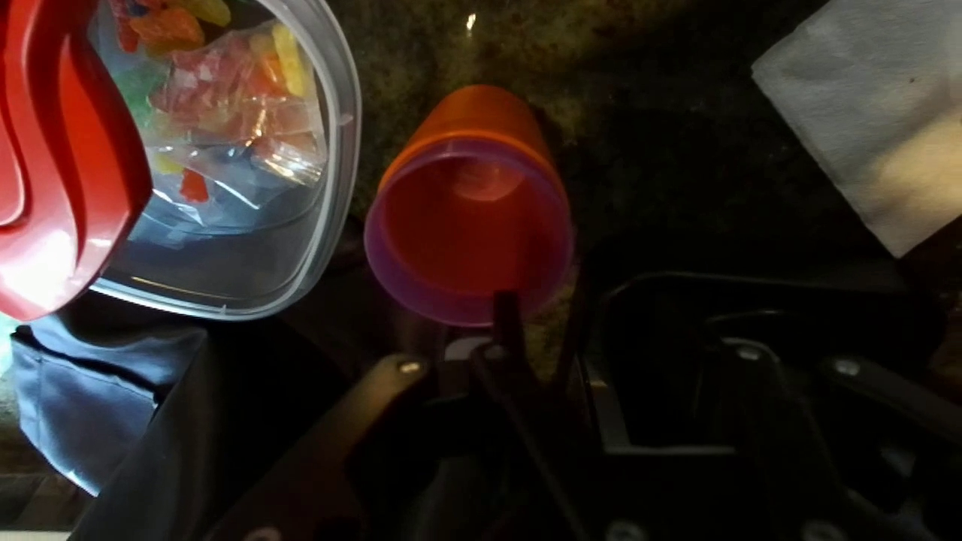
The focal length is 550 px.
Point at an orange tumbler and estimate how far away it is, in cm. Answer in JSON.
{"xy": [482, 113], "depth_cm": 21.8}
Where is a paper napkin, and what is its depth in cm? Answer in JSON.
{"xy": [848, 90], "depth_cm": 26.1}
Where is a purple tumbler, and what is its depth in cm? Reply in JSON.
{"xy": [470, 233], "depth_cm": 26.3}
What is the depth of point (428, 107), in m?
0.277
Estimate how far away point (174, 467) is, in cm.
27.7
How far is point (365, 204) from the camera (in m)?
0.314
